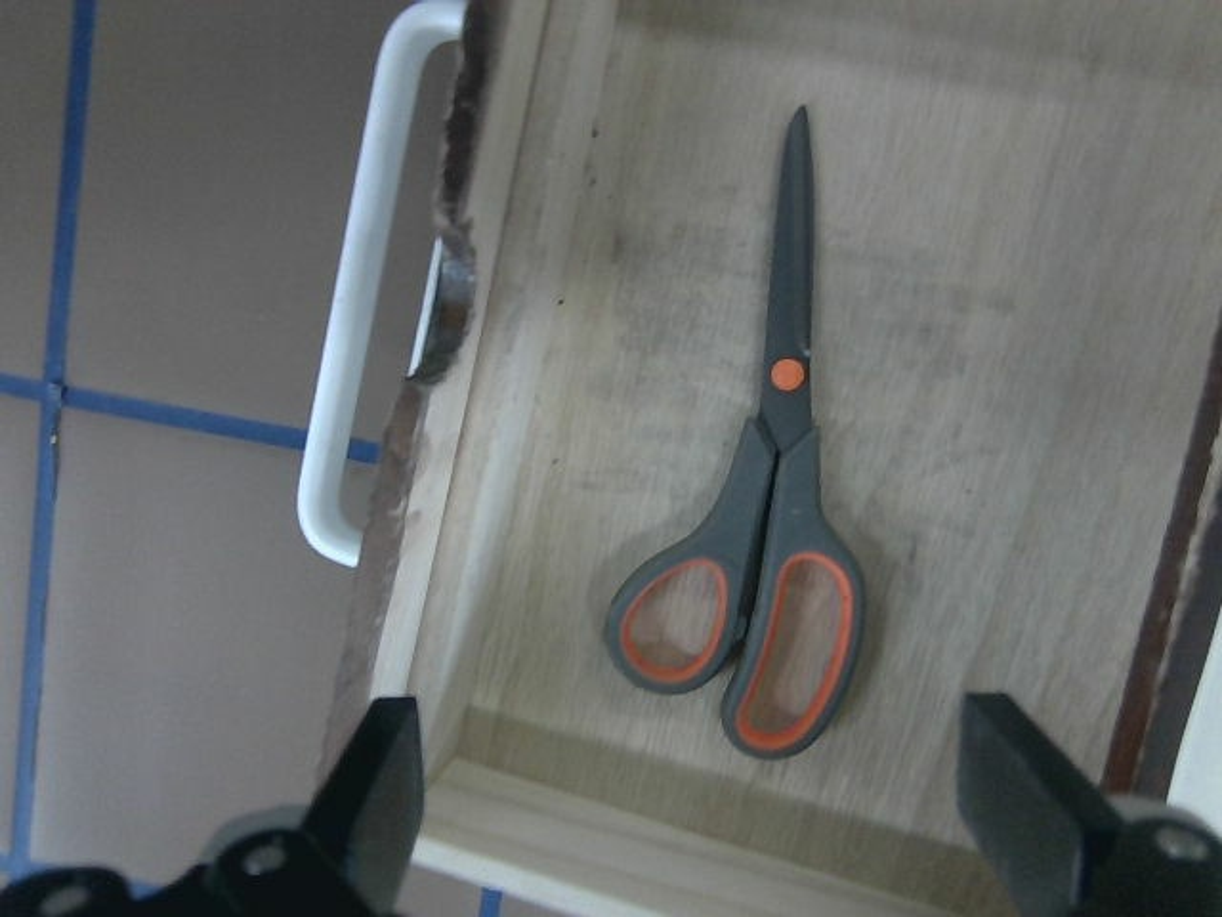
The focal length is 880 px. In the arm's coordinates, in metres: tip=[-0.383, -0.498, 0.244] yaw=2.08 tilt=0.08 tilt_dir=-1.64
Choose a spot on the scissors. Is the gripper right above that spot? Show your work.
Scissors: pixel (760, 583)
Going straight down, the gripper lands at: (683, 625)
Error right in the image ≈ 0.023 m
Error up in the image ≈ 0.015 m
Image right, in the arm's axes = (cos(yaw), sin(yaw)) = (cos(2.08), sin(2.08)) = (-0.487, 0.873)
Image up, in the arm's axes = (-sin(yaw), cos(yaw)) = (-0.873, -0.487)
Move = error right × image right + error up × image up = 0.023 × (-0.487, 0.873) + 0.015 × (-0.873, -0.487) = (-0.024, 0.013) m
Goal = tip + move = (-0.383, -0.498) + (-0.024, 0.013) = (-0.407, -0.485) m
Distance to move = √((-0.024)² + 0.013²) = 0.027 m
Lined up (within 0.02 m)? 0.027 ≥ 0.02, so no
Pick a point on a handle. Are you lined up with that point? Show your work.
Handle: pixel (787, 686)
Going straight down, the gripper lands at: (683, 625)
Error right in the image ≈ 0.031 m
Error up in the image ≈ -0.018 m
Image right, in the arm's axes = (cos(yaw), sin(yaw)) = (cos(2.08), sin(2.08)) = (-0.487, 0.873)
Image up, in the arm's axes = (-sin(yaw), cos(yaw)) = (-0.873, -0.487)
Move = error right × image right + error up × image up = 0.031 × (-0.487, 0.873) + (-0.018) × (-0.873, -0.487) = (0.001, 0.036) m
Goal = tip + move = (-0.383, -0.498) + (0.001, 0.036) = (-0.382, -0.462) m
Distance to move = √(0.001² + 0.036²) = 0.036 m
Lined up (within 0.02 m)? 0.036 ≥ 0.02, so no
